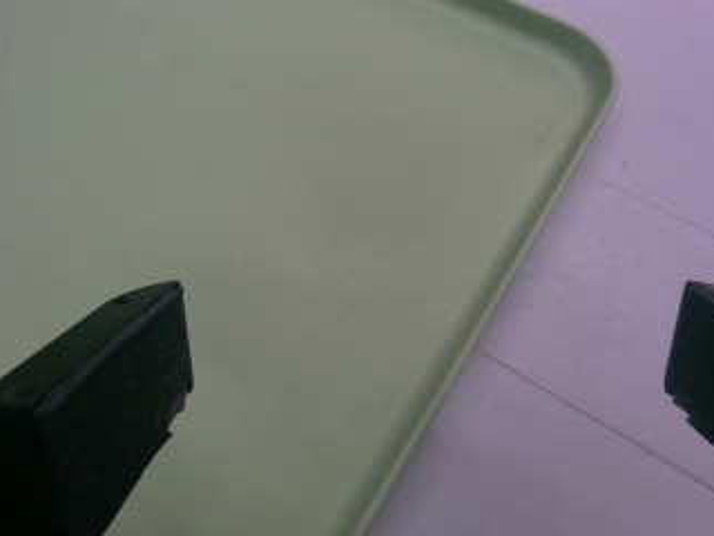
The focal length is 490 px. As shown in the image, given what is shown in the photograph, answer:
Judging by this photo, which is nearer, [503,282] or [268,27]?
[503,282]

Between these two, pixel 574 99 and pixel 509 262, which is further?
pixel 574 99

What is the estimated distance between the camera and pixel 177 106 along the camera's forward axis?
21.9 centimetres

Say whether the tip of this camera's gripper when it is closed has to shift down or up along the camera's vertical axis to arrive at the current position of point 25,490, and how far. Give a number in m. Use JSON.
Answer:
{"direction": "down", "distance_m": 0.020}

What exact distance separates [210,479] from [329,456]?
0.038 m

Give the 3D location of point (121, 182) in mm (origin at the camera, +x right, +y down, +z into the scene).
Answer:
(-97, -35, 204)

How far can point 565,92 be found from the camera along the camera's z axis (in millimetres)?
205

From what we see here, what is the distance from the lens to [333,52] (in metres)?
0.226

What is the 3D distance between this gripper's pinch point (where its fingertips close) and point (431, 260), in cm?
7.4

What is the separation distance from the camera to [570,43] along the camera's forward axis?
206 mm

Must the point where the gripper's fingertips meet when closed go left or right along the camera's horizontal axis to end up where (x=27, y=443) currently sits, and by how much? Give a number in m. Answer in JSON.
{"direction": "left", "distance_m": 0.052}

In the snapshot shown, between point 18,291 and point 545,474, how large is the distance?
0.197m

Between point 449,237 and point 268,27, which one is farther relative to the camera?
point 268,27

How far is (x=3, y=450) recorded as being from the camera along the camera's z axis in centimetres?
5.7

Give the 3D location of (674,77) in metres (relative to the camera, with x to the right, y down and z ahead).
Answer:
(0.143, -0.086, 0.209)

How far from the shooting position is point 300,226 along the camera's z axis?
193mm

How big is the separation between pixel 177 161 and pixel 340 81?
0.260ft

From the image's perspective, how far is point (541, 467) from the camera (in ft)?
0.508

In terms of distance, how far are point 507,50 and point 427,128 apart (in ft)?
0.182

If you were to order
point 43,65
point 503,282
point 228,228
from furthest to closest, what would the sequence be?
point 43,65, point 228,228, point 503,282

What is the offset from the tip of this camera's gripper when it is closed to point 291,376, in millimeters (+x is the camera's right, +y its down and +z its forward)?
(-37, 31, 59)

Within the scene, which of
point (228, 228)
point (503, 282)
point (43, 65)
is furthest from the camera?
point (43, 65)

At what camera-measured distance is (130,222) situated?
196 mm

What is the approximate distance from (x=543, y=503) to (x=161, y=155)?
196mm

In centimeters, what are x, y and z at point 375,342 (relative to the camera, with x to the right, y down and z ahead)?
(0.7, 2.7, 17.4)

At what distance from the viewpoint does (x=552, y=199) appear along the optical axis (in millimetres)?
180
